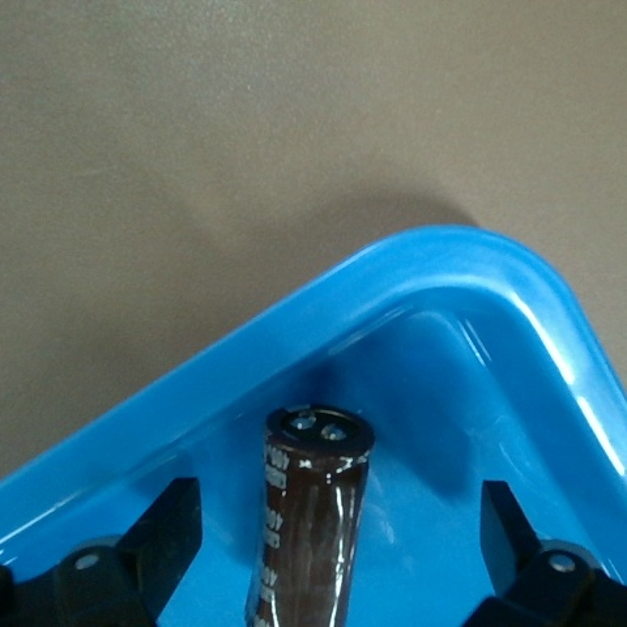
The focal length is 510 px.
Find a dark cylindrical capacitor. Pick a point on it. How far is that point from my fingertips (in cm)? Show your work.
Where the fingertips would meet: at (340, 510), depth ≈ 16.4 cm
Dark cylindrical capacitor: at (318, 447), depth ≈ 12.3 cm
Forward = object depth − fingertip depth = 12.3 − 16.4 = -4.1 cm
Right of the fingertips ≈ -0.3 cm
Down from the fingertips ≈ -3.1 cm
Straight-line distance = √(forward² + right² + down²) = √((-4.1)² + (-0.3)² + (-3.1)²) = 5.1 cm
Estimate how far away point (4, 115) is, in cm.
12.8
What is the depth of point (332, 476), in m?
0.122
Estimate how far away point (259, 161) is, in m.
0.134
